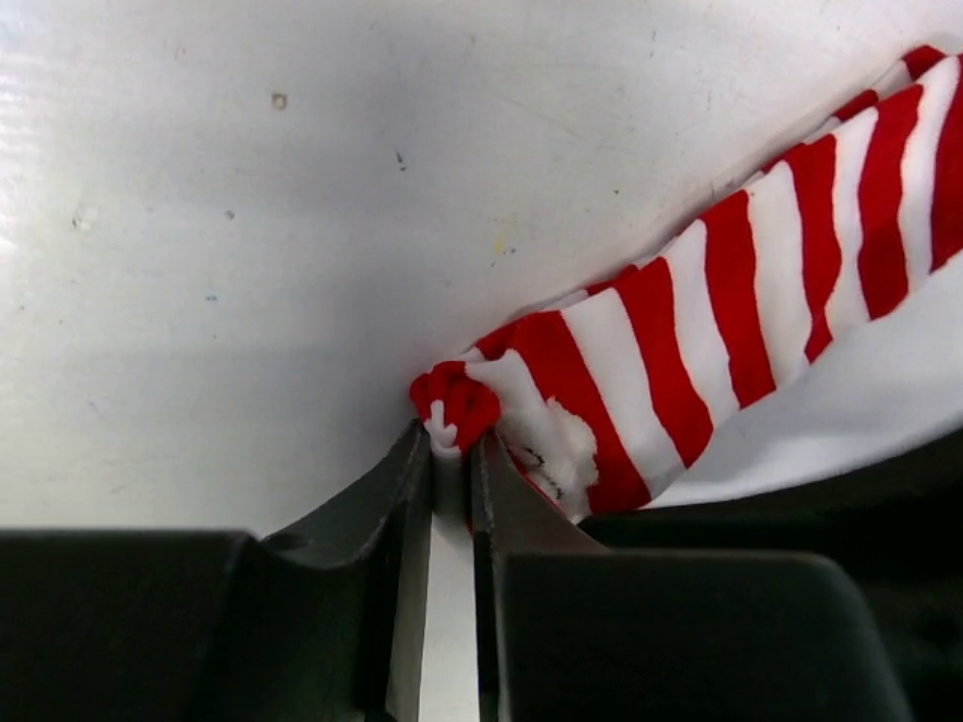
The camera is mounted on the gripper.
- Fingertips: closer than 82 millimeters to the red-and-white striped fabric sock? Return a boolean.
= True
